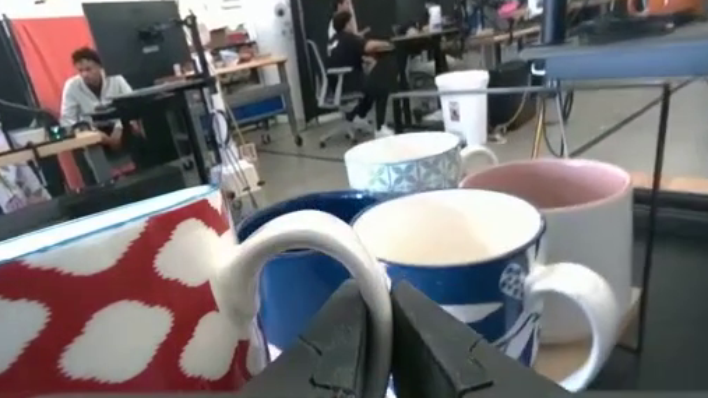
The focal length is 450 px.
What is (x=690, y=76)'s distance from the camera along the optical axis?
28.85 inches

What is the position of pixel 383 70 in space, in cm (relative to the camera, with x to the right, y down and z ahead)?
(22.4, -100.6, 361.9)

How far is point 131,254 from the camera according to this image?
0.08 meters

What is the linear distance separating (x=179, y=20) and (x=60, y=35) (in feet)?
3.48

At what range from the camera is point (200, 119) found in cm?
285.3

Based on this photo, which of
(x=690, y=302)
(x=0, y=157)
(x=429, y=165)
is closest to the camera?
(x=429, y=165)

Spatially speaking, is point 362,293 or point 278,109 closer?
point 362,293

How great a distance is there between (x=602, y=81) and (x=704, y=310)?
626mm

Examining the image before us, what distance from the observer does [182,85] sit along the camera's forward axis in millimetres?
2526

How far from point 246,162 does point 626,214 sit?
9.707 feet

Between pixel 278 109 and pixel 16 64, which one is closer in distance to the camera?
pixel 16 64

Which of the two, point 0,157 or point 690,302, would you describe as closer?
point 690,302

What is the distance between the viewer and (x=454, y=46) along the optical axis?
3789mm

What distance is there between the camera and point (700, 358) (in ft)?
0.97

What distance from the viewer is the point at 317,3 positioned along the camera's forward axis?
12.336ft

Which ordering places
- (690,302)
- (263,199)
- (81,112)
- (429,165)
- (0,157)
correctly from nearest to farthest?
1. (429,165)
2. (690,302)
3. (0,157)
4. (81,112)
5. (263,199)

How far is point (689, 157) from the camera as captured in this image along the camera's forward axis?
7.961ft

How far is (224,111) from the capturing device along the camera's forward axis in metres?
2.93

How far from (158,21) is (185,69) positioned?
0.29m

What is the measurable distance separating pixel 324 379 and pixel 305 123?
4.20 metres

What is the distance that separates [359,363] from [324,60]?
3819 millimetres

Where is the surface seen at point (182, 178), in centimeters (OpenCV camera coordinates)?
(-93.6, -11.3, 242.5)

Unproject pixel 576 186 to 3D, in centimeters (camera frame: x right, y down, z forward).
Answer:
(14.1, -0.8, 29.3)
